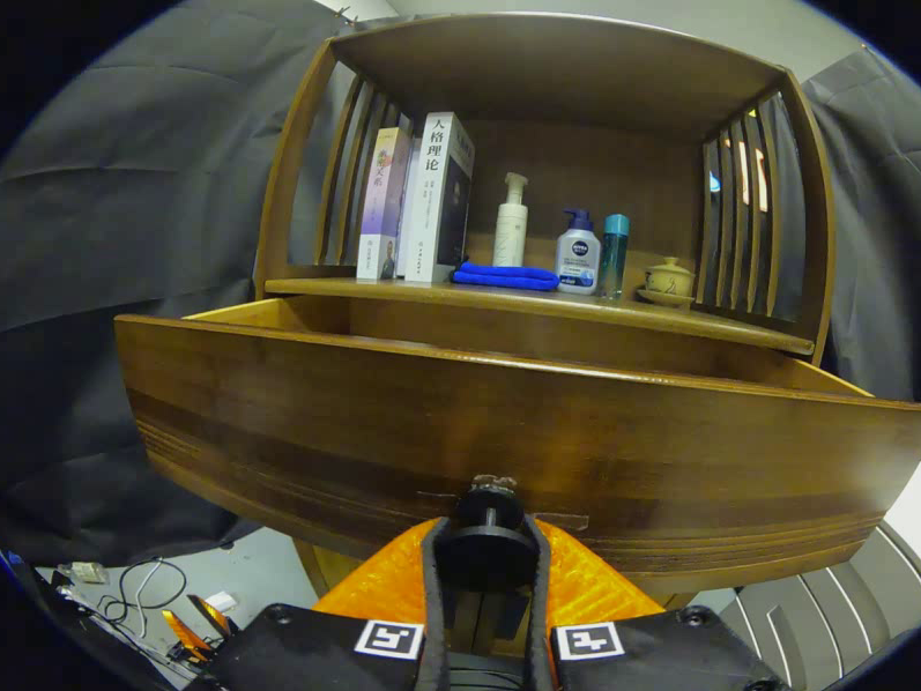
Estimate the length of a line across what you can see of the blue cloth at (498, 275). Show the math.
Physical size ≈ 13.1 cm
Endpoints: (456, 272), (557, 280)
Apparent size = sqrt((557 - 456)^2 + (280 - 272)^2) = 101 px
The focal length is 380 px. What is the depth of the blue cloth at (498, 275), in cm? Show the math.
Depth = focal length * physical size / apparent size = 380 * 13.1 / 101 = 49.3 cm
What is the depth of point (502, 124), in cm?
55.1
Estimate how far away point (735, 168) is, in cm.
38.7
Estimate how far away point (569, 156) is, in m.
0.556
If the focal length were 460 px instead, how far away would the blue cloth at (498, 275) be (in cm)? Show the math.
Depth = focal length * physical size / apparent size = 460 * 13.1 / 101 = 59.7 cm
